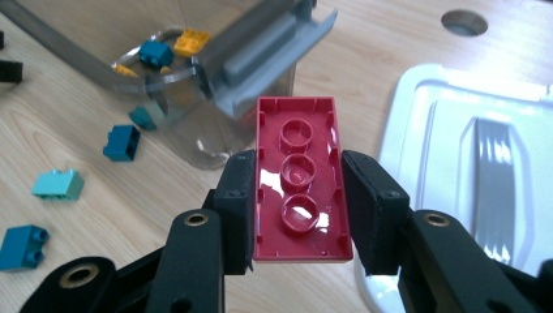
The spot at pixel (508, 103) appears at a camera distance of 25.9 centimetres.
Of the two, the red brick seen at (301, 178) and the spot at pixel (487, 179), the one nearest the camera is the red brick seen at (301, 178).
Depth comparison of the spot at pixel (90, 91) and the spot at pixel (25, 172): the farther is the spot at pixel (90, 91).
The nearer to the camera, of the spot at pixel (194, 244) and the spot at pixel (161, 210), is the spot at pixel (194, 244).
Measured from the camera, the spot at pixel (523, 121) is 24.9 centimetres away.
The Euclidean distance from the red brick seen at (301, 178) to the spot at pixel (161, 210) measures 17.6 centimetres.
